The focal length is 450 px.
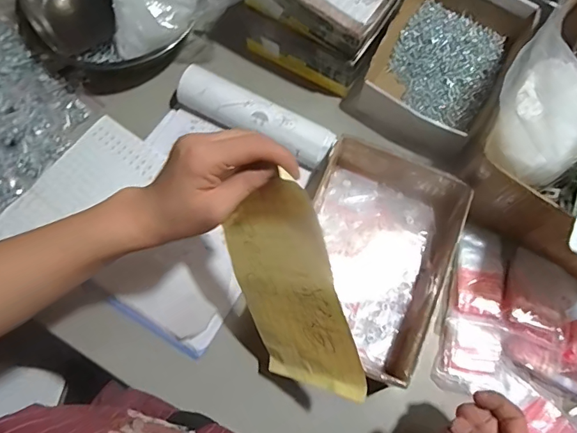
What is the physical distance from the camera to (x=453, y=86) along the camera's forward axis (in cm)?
62.8

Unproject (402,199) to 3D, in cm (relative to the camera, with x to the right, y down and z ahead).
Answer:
(14.9, -2.2, 58.1)

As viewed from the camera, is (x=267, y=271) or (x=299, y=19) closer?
(x=267, y=271)

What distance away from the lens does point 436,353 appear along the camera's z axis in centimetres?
53.4

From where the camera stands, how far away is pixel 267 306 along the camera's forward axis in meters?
0.447

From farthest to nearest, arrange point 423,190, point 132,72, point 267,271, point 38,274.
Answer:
point 132,72, point 423,190, point 267,271, point 38,274

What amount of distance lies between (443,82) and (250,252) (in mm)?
397

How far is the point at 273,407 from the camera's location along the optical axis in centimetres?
51.9

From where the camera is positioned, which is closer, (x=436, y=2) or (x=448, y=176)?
(x=448, y=176)

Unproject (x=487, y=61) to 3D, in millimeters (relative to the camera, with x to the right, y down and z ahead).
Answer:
(288, -224, 646)

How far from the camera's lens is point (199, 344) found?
1.718ft

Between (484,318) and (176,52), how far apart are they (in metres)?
0.557

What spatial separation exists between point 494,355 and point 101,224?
0.453 metres

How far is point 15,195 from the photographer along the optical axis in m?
0.590

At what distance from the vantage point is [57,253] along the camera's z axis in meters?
0.356

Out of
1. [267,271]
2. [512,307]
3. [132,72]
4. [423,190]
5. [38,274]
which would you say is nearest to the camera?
[38,274]

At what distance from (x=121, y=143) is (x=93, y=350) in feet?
0.887

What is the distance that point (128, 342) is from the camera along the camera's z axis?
0.523 m

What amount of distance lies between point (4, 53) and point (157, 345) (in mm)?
444

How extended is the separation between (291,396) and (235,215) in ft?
0.796

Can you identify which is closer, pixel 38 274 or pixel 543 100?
pixel 38 274

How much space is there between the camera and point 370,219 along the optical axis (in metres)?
0.561

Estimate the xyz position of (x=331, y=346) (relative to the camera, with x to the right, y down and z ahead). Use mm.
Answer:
(40, 123, 419)
